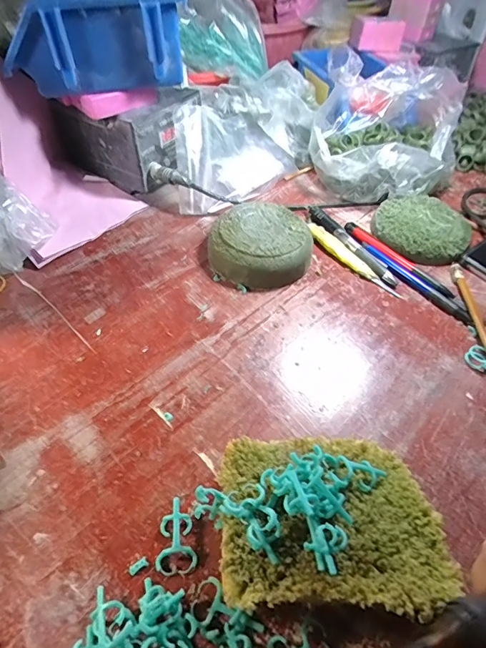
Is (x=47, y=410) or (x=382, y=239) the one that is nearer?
(x=47, y=410)

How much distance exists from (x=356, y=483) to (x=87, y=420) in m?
0.197

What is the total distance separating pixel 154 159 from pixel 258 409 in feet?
1.050

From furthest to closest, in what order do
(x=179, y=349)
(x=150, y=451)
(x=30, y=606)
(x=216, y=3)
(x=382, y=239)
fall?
1. (x=216, y=3)
2. (x=382, y=239)
3. (x=179, y=349)
4. (x=150, y=451)
5. (x=30, y=606)

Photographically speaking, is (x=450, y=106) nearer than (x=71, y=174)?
No

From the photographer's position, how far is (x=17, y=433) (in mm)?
301

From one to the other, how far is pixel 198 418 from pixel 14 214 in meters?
0.265

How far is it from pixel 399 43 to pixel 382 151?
330 mm

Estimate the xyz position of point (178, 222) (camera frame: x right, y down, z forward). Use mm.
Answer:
(-74, -116, 473)

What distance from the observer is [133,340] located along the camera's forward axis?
360mm

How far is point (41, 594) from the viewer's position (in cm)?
24.0

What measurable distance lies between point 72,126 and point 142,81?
0.379ft

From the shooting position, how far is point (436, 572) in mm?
233

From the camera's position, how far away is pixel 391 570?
0.740ft

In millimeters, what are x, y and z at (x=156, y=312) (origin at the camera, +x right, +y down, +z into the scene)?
(-80, -10, 383)

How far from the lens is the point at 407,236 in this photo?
446mm

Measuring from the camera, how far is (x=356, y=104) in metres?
0.559

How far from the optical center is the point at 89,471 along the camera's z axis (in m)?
0.287

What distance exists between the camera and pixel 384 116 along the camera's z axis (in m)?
0.564

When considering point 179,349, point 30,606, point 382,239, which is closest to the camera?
point 30,606

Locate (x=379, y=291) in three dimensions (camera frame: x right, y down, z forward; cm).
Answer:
(13.9, -3.3, 41.9)

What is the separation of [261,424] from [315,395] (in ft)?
0.168

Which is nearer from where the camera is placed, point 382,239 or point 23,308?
point 23,308
